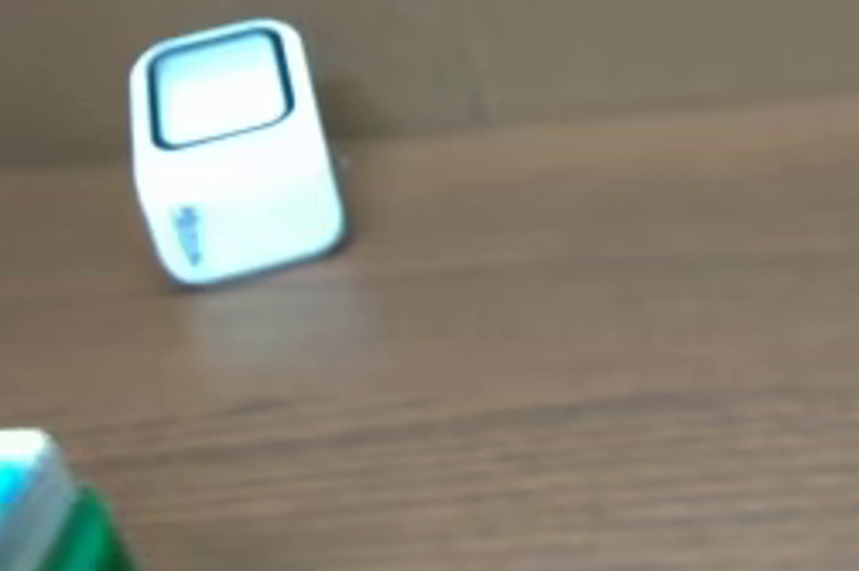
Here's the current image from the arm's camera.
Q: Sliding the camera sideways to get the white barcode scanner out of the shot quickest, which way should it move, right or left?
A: Right
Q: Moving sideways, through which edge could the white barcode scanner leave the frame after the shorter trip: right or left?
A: Left
